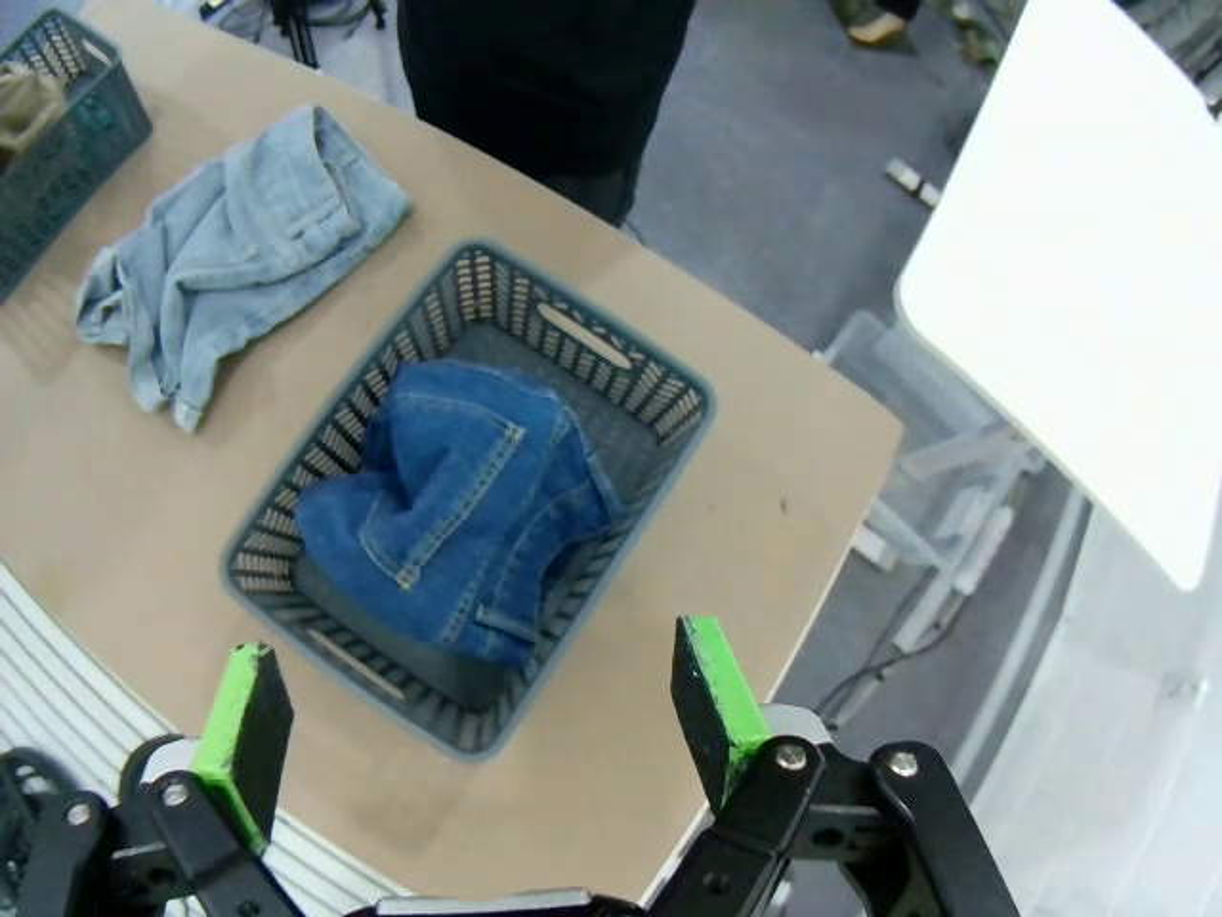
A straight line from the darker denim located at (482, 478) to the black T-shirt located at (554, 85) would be 43.3 cm long.
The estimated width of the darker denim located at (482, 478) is 16.4 cm.
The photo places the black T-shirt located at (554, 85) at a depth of 61.3 cm.
